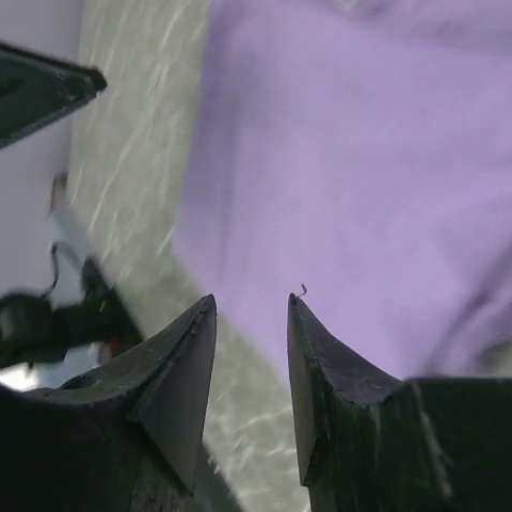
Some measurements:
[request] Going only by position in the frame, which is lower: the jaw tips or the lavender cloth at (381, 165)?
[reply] the jaw tips
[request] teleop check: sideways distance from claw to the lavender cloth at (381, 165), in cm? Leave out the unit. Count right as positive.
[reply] +6.9
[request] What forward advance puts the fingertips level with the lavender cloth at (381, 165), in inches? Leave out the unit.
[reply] 4.2
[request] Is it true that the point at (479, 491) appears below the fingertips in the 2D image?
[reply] yes
